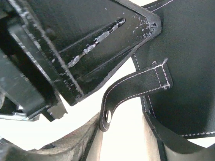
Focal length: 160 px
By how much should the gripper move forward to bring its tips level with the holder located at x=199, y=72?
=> Along the tool axis, the holder located at x=199, y=72 sits beyond the tool tip by 7 mm.
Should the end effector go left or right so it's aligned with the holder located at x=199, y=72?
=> To center on the holder located at x=199, y=72, the arm must translate right.
